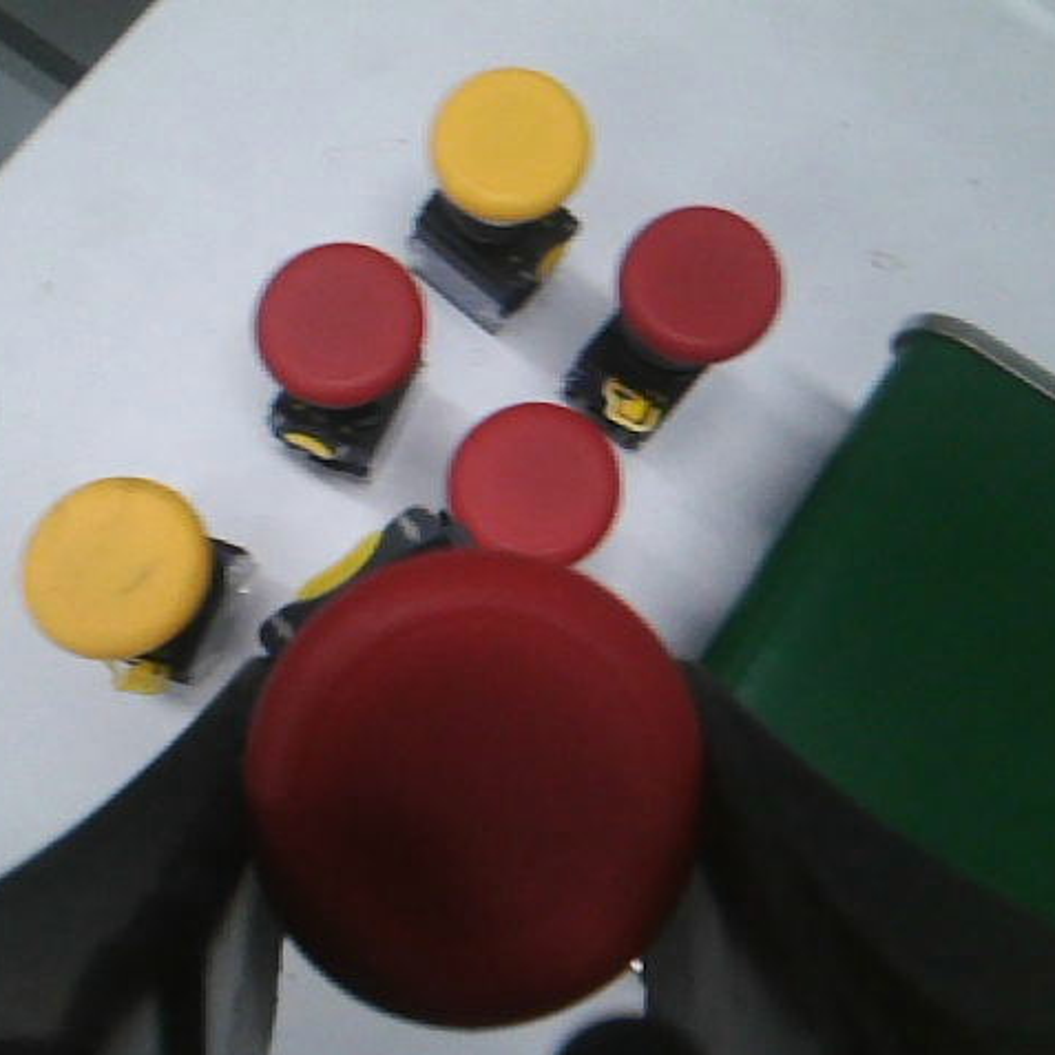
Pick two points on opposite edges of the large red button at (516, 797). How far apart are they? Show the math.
Real size ≈ 4.0 cm
Edges: (246, 748), (692, 829)
Size in pixels = √((692 − 246)² + (829 − 748)²) = 453 px
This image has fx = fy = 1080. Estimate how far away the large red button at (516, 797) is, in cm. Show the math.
Depth = focal length × real size ÷ size in pixels = 1080 × 4.0 ÷ 453 = 9.5 cm
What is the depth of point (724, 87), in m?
0.343
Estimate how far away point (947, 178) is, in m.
0.339
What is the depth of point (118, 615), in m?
0.222
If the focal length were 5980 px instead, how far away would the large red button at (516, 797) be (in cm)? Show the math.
Depth = focal length × real size ÷ size in pixels = 5980 × 4.0 ÷ 453 = 52.8 cm
